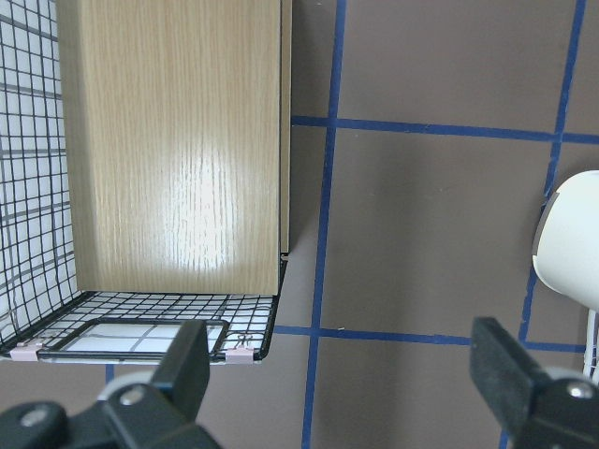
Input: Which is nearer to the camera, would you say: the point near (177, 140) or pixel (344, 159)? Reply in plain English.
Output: Comparing how far the point near (177, 140) and pixel (344, 159) are from the camera, the nearer is the point near (177, 140).
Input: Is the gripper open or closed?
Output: Open
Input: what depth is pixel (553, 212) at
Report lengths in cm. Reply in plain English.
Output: Relative to the camera, pixel (553, 212) sits at a depth of 46.2 cm.
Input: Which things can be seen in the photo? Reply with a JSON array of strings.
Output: ["black wire rack", "light wooden boards", "white rounded object", "brown tiles with blue lines", "dark gripper fingers"]
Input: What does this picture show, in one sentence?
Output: A robot gripper's view of a brown tiled surface with blue lines, with a black wire rack holding light wooden boards on the left and a white rounded object on the right.
